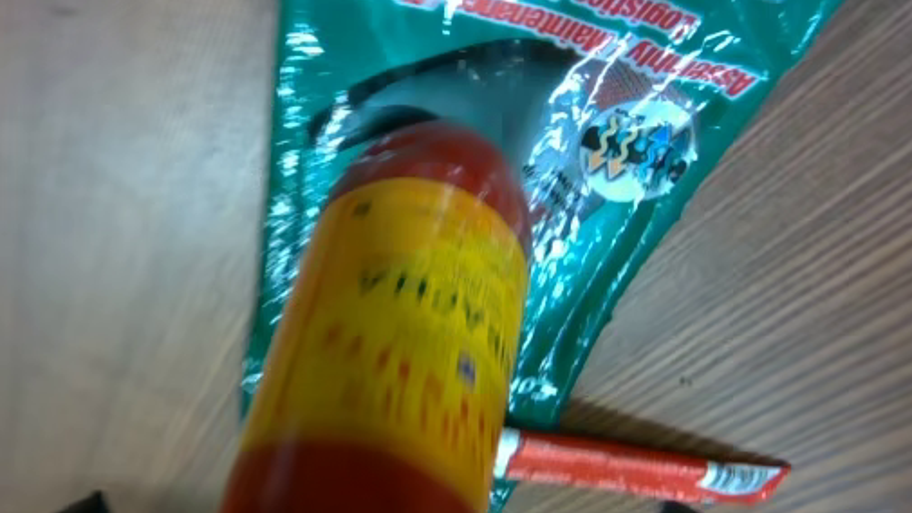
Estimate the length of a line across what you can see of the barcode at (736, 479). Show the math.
True span ≈ 2.9 cm
Endpoints: (703, 477), (768, 481)
Span in the image = √((768 − 703)² + (481 − 477)²) = 65 px
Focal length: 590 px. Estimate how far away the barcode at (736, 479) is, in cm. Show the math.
Depth = focal length × true span ÷ span in the image = 590 × 2.9 ÷ 65 = 26.3 cm
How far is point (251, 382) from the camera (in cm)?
28.1
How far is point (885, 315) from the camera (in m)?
0.19
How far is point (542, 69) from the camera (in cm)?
15.6
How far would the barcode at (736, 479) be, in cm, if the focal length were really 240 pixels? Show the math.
Depth = focal length × true span ÷ span in the image = 240 × 2.9 ÷ 65 = 10.7 cm
